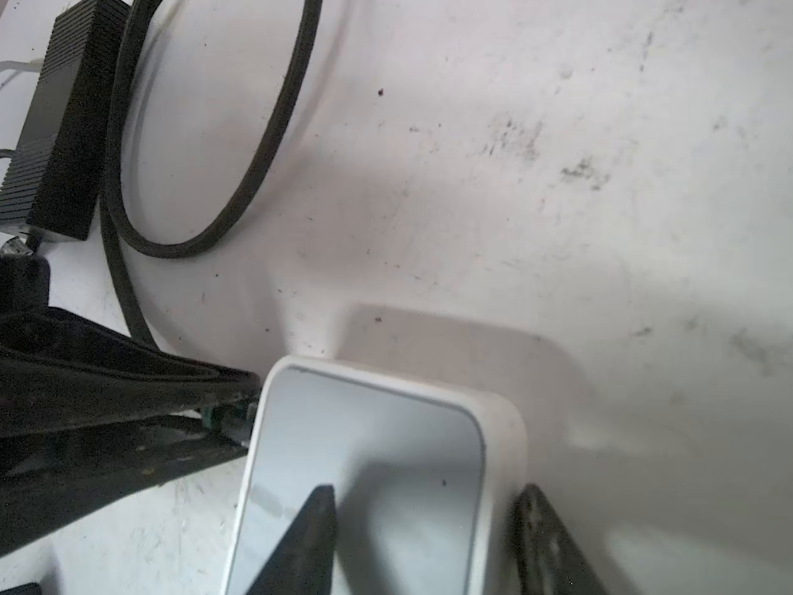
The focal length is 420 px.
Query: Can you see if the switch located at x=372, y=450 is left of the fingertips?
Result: yes
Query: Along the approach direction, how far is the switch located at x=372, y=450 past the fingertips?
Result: Something like 6 millimeters.
